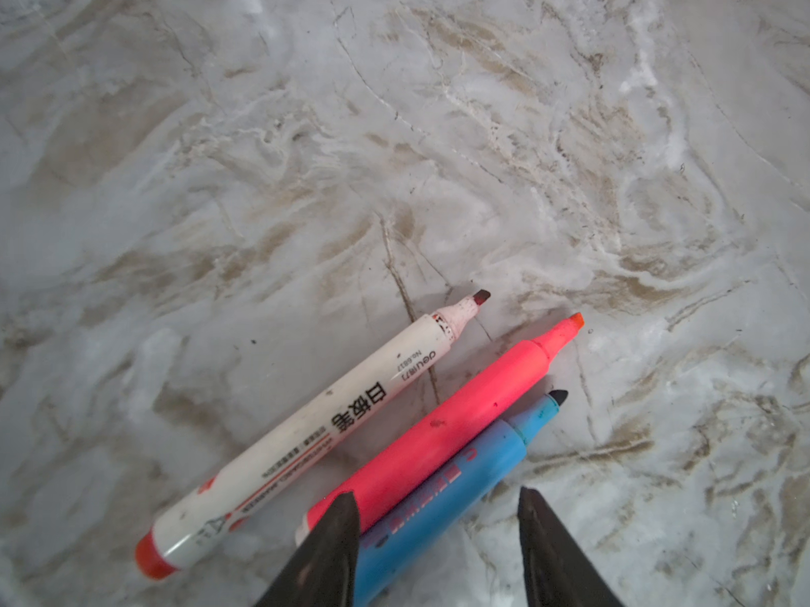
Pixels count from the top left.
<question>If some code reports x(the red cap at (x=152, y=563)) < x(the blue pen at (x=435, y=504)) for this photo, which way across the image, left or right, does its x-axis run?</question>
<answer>right</answer>
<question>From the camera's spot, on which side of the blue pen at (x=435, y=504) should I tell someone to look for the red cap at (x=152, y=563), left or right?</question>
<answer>left</answer>
